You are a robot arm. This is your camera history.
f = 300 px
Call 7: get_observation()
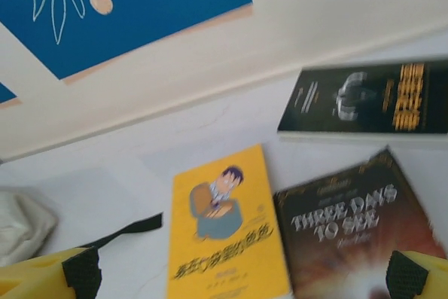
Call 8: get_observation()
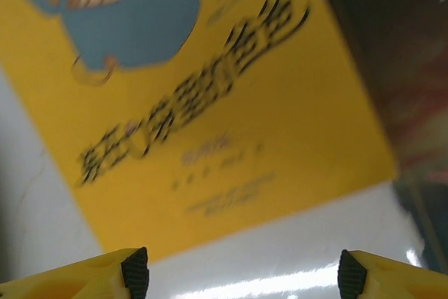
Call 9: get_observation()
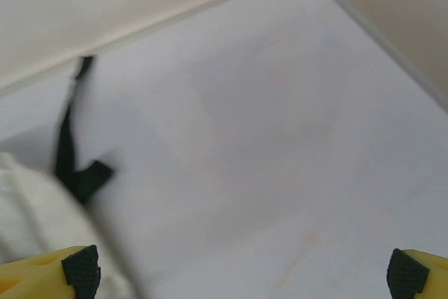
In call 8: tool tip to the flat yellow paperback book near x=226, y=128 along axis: 0.049 m
